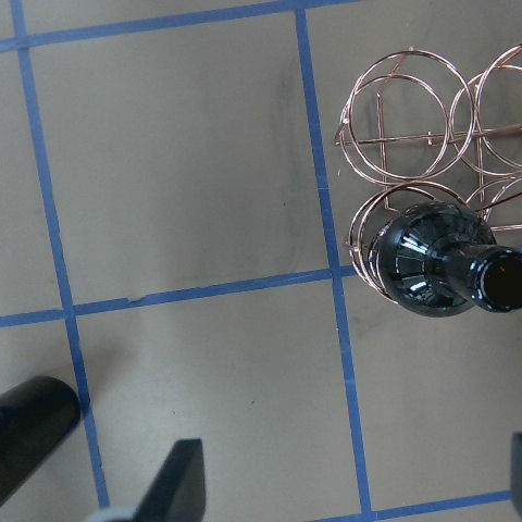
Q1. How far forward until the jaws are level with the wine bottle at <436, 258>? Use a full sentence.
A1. The forward offset of the wine bottle at <436, 258> from the gripper's fingertips along the gripper's axis is 0.115 m.

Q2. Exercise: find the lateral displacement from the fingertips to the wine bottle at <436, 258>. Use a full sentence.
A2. The side-to-side move that centers the gripper on the wine bottle at <436, 258> is 0.052 m to the right.

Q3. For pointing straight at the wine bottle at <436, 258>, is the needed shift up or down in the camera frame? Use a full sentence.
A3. Pointing the TCP at the wine bottle at <436, 258> means moving it in the image up.

